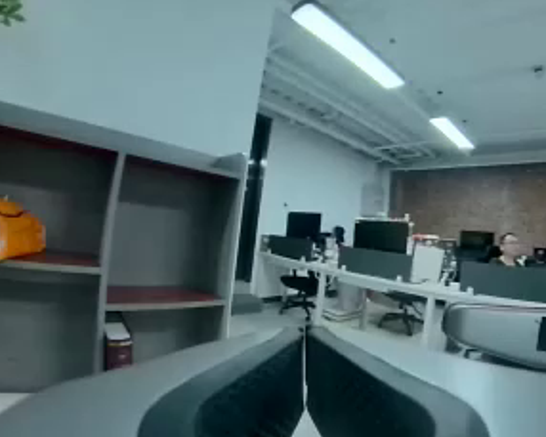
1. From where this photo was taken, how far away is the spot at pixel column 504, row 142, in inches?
145.3
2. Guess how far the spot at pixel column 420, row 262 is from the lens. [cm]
229.8
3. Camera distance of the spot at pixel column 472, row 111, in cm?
317.1
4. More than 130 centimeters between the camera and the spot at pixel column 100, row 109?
no
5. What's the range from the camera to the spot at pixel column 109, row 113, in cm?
60.3
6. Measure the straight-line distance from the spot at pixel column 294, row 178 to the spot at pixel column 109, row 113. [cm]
376.3
